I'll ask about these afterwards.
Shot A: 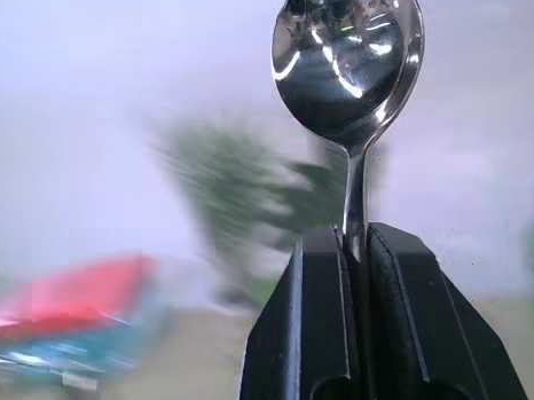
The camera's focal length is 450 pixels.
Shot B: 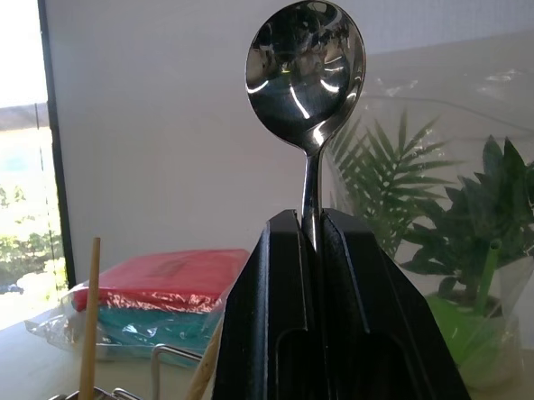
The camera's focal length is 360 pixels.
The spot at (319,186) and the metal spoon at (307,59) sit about 42 millimeters from each other.
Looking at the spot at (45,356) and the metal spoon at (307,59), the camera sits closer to the metal spoon at (307,59).
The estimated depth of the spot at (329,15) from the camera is 112 millimeters.
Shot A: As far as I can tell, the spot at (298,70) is 116 millimeters from the camera.
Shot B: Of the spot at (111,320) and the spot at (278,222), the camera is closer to the spot at (278,222).
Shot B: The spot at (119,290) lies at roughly 446 millimeters from the camera.
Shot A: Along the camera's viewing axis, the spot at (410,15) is 109 millimeters out.
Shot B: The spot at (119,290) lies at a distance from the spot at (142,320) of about 53 millimeters.
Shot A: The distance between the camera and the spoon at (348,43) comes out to 111 millimeters.
